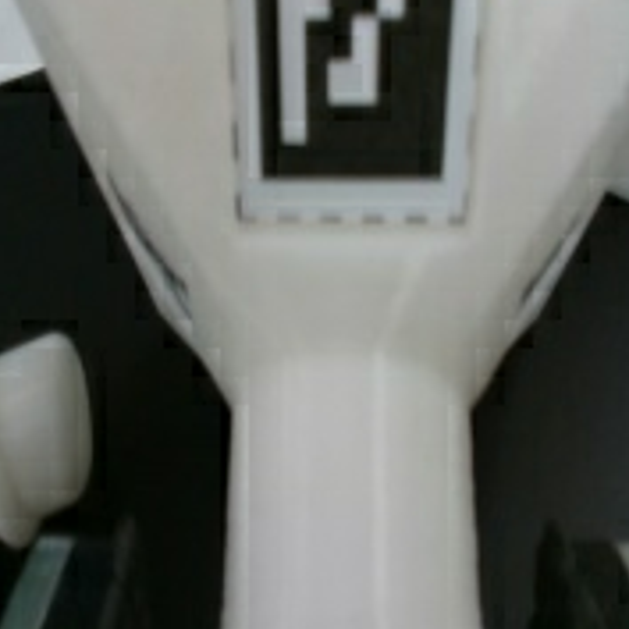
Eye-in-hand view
> what is distance of pixel <559, 485> to the camera
(1) 67 millimeters
(2) 111 millimeters
2
> Of pixel <570, 467> and pixel <143, 385>, which is a longer way from the camera?
(1) pixel <570, 467>
(2) pixel <143, 385>
2
> Need depth of pixel <23, 140> from the camera.
(1) 38 millimeters
(2) 180 millimeters
(3) 17 millimeters
(4) 82 millimeters
2
> i need the depth for pixel <595, 257>
(1) 584 millimeters
(2) 129 millimeters
(3) 274 millimeters
(4) 1244 millimeters
2
